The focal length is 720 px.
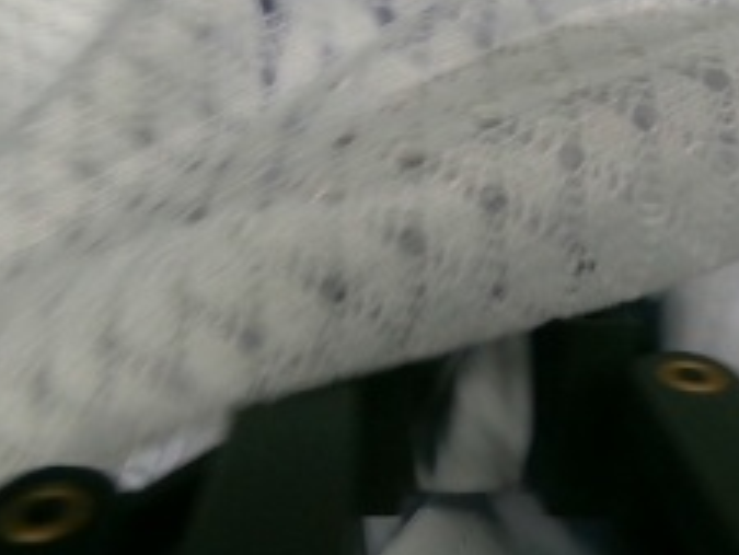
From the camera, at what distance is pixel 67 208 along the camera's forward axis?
0.407 feet

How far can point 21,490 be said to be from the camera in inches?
2.46

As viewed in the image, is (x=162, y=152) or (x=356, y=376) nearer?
(x=356, y=376)

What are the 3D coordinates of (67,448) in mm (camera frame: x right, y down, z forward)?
(-34, 19, 82)

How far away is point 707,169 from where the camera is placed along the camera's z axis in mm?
76

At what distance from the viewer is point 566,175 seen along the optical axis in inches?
2.96

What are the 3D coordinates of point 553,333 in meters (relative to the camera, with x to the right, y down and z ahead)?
(0.021, 0.006, 0.080)

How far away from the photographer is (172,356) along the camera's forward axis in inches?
3.06

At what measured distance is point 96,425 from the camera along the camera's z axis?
0.081 meters

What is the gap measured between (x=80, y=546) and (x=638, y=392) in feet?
0.167

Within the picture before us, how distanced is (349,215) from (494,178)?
0.052 feet

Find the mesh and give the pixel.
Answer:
(438,175)

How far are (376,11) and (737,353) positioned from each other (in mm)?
74

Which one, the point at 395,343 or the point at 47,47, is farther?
the point at 47,47

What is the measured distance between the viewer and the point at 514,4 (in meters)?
0.106

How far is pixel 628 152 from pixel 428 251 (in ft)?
0.080

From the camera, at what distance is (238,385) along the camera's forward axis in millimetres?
76

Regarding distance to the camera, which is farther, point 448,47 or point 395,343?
point 448,47
